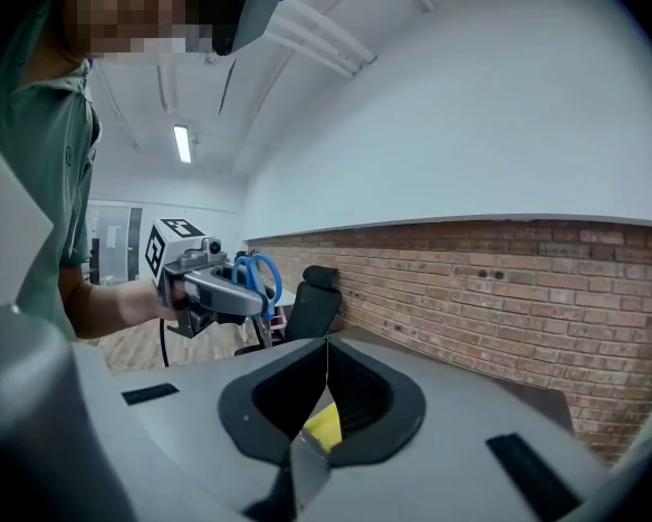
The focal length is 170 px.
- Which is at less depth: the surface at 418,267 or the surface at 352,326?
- The surface at 418,267 is closer.
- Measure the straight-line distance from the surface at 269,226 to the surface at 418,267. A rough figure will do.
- It's about 2.0 m.
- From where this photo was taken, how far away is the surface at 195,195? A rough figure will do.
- Approximately 3.2 m.
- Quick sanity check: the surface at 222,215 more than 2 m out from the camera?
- Yes
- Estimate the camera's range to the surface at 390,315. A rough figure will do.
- Estimated at 1.0 m.
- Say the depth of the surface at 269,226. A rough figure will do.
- It's about 2.3 m away.
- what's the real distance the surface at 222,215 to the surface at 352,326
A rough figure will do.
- The distance is about 3.9 m.
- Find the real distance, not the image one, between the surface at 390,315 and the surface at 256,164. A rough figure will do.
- ~3.9 m
